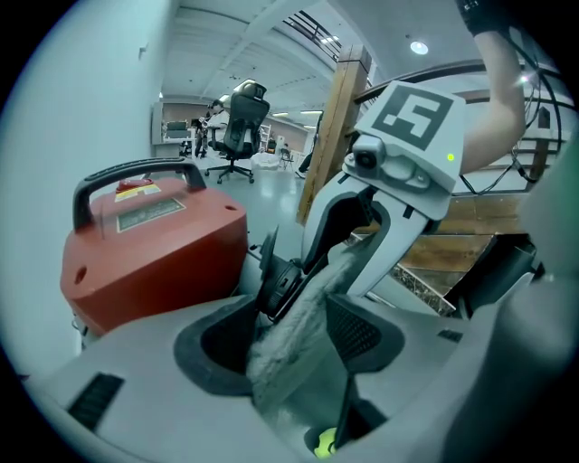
[request] Please compute the straight-line distance between the surface at (x=311, y=253) and the surface at (x=254, y=174).
[reply] 239.3 cm
[request] For this image, is the surface at (x=194, y=149) less than 700 cm away from the camera? Yes or no?
[reply] yes
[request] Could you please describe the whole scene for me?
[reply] This is a wide fisheye view of an indoor workspace with a smooth floor, a pale wall and ceiling lights. In the foreground, gripper jaws are near a light-coloured, cloth-like item, and a second gripper with a square black-and-white marker and a small camera reaches in, with a person's arm behind it. A red case-like object with a black handle sits on the left, and an office chair stands in the background.
[request] How much is the distance from the surface at (x=194, y=149) to the point at (x=281, y=281)?
[reply] 503.8 cm
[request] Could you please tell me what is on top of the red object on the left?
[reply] A black handle.
[request] What's the depth to the point at (x=281, y=281)?
[reply] 12.0 cm
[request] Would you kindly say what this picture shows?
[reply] It shows a close-up fisheye view of two grippers around a pale, fabric-like item in an indoor workspace, with a red object with a black handle nearby.
